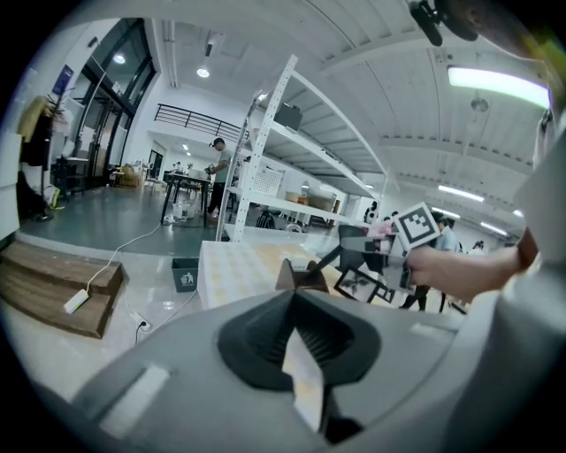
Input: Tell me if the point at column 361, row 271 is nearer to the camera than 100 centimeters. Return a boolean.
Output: True
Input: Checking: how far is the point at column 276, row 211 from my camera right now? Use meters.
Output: 4.565 meters.
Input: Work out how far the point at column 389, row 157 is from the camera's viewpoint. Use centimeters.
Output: 276.3 centimeters.
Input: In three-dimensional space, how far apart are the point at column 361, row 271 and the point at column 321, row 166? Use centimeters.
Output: 105.6 centimeters.
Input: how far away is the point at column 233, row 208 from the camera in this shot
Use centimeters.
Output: 383.0 centimeters.
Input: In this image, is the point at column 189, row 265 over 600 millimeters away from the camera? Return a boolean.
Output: True
